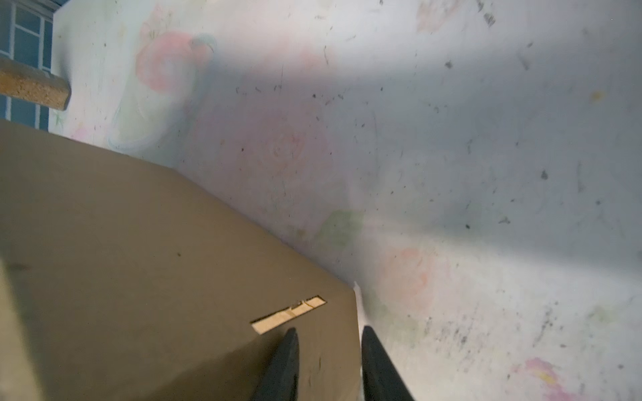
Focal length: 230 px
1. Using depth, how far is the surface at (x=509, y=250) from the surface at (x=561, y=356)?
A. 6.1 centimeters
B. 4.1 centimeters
A
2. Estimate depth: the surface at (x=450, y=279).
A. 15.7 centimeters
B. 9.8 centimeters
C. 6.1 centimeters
A
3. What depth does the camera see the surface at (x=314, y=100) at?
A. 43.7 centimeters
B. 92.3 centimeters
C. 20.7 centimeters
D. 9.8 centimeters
C
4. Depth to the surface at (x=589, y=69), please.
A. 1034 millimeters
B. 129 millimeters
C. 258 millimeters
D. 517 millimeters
B
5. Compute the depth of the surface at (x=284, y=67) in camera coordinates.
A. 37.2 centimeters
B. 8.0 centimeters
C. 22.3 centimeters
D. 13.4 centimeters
C
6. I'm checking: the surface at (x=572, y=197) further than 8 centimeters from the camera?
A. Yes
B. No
A
